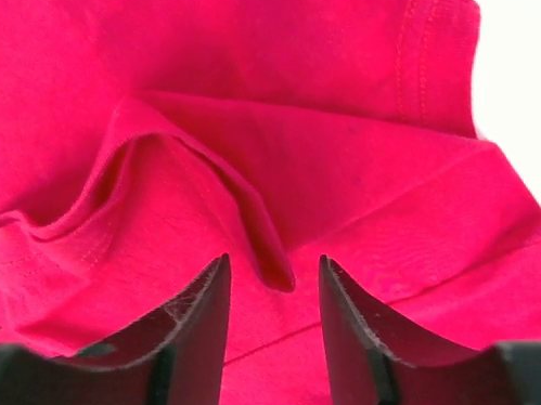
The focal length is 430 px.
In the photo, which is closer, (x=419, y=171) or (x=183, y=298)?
(x=183, y=298)

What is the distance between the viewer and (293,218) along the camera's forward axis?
170 mm

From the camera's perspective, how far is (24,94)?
15.7cm

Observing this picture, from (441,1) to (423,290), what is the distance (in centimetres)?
11.0

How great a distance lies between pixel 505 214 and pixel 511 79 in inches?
2.04

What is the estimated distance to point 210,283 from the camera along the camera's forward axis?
0.12m

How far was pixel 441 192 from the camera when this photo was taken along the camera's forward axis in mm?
160

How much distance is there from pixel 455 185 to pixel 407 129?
0.03 m

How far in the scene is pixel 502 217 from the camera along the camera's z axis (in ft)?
0.54

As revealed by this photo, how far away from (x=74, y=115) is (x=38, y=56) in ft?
0.07

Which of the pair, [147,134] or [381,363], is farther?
[147,134]

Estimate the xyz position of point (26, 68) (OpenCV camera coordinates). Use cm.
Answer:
(-8.8, -4.8, 15.4)

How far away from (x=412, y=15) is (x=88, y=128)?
124mm

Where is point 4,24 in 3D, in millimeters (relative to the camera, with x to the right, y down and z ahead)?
(-93, -62, 149)

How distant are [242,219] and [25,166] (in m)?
0.09

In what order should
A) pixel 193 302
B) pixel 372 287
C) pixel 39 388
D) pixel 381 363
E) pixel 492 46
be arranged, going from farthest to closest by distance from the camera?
pixel 372 287 > pixel 492 46 > pixel 193 302 > pixel 381 363 > pixel 39 388

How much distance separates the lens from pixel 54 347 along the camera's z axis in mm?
177

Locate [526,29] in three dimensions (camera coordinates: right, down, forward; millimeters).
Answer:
(89, -60, 145)

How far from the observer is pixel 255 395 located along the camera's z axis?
0.654 ft

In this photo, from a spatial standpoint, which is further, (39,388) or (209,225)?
(209,225)

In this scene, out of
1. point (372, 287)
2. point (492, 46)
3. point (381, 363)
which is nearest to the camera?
point (381, 363)

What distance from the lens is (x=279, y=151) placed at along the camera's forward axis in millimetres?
162

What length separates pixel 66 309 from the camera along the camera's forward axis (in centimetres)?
17.8
